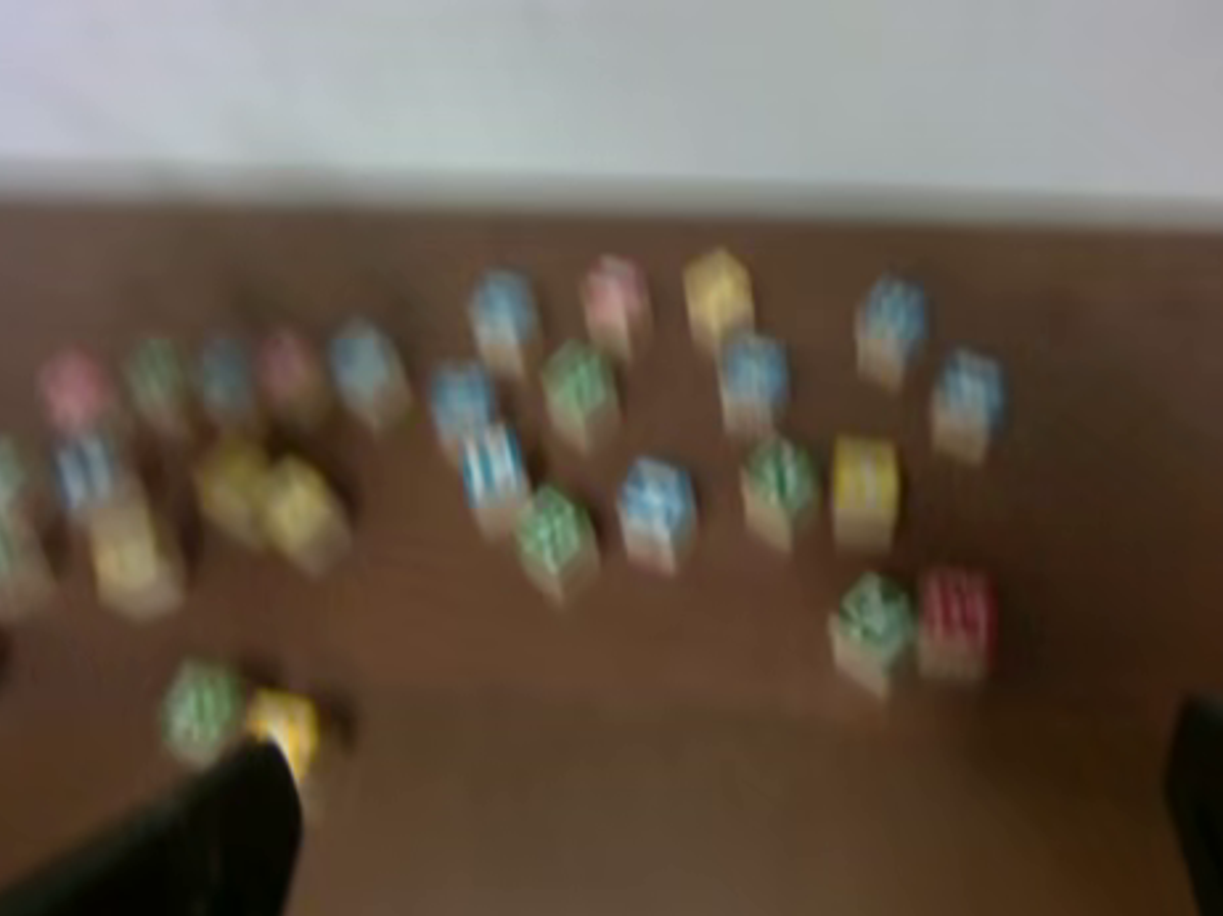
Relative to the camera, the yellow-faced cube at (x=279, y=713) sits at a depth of 16 inches.
